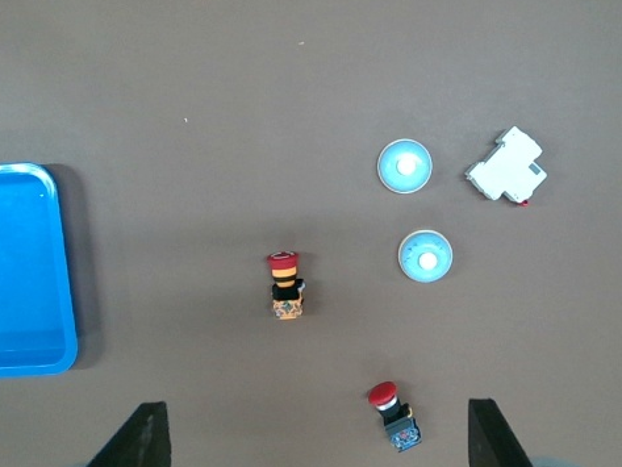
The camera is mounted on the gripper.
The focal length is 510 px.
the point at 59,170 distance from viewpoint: 0.658 meters
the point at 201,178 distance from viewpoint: 0.636 meters
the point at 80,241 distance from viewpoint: 0.666 meters
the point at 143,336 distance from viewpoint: 0.672 meters
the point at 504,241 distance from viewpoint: 0.599 meters
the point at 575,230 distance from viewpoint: 0.586 meters
